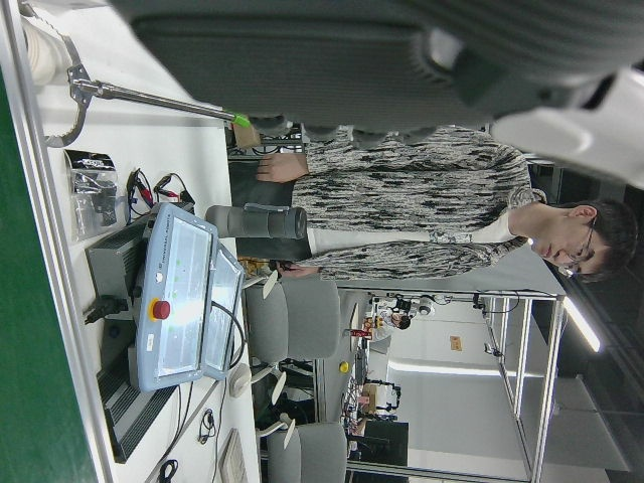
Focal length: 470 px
Is pixel column 470, row 85 further away from the camera than pixel column 513, row 209? Write 1 for yes and 0 for no.
0
Camera distance of pixel column 204, row 116 in meters?
about 1.039 meters
Is pixel column 355, row 195 in front of pixel column 151, row 122, as seen from the camera? Write 1 for yes and 0 for no.
0
Pixel column 520, row 190 vs pixel column 276, row 216, which is nearer the lens?
pixel column 276, row 216
How far off is pixel column 204, row 116 from pixel column 151, row 122 in meters?
about 0.191 meters
